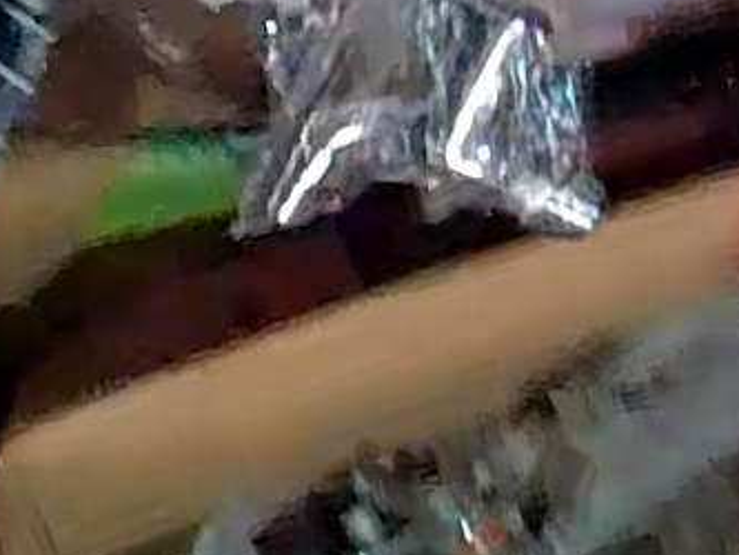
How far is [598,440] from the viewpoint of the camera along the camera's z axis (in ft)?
1.965

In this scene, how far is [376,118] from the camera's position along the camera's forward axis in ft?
1.236

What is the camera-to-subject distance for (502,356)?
1.961ft

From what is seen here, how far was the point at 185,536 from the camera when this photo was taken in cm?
57.8

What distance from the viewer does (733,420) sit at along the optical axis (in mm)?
591

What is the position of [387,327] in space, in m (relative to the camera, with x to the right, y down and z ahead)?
(0.008, 0.023, 0.593)

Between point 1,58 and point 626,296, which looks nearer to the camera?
point 1,58

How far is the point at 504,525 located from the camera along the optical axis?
59.2 centimetres

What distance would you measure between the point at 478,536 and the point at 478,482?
0.94 inches

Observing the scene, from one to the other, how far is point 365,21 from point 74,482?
29.6 centimetres

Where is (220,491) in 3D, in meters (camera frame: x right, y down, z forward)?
(-0.070, 0.099, 0.585)

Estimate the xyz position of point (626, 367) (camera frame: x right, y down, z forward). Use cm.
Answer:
(12.0, 4.1, 60.1)

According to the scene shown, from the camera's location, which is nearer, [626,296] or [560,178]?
[560,178]

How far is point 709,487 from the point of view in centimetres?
58.9

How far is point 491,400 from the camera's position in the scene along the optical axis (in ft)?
1.969

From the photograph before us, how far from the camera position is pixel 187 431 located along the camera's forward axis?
0.584m

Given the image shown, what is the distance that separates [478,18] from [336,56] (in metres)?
0.044

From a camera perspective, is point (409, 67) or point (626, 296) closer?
point (409, 67)

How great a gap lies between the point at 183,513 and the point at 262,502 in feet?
0.123

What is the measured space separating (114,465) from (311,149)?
0.821 ft

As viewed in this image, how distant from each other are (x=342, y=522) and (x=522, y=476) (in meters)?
0.086
